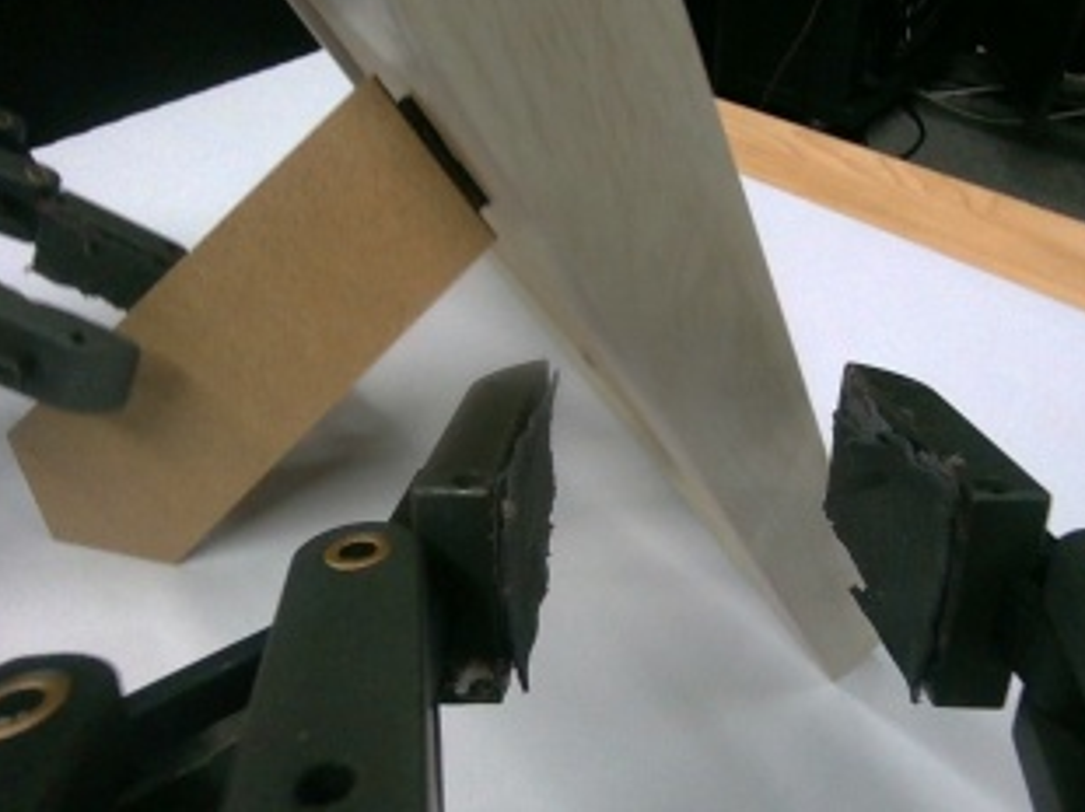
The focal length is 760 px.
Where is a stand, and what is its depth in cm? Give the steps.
Location: (246, 355)
Endpoints: (173, 267), (321, 416)
Apparent span = √((321 − 173)² + (416 − 267)²) = 210 px
Actual span ≈ 4.9 cm
Depth = focal length × actual span / apparent span = 760 × 4.9 / 210 = 17.7 cm
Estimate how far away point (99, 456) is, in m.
0.216
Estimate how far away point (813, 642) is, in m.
0.188
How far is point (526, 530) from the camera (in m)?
0.084
